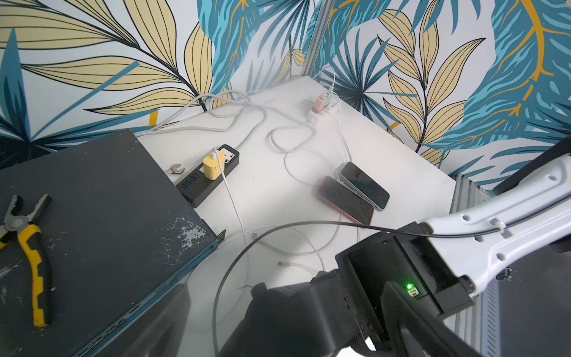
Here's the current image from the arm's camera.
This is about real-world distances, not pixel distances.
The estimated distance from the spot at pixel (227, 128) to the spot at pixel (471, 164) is 857 mm.
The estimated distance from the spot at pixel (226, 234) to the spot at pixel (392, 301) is 352 mm.
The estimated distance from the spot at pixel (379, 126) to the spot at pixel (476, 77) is 315 mm.
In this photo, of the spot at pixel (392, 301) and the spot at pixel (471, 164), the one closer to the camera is the spot at pixel (392, 301).
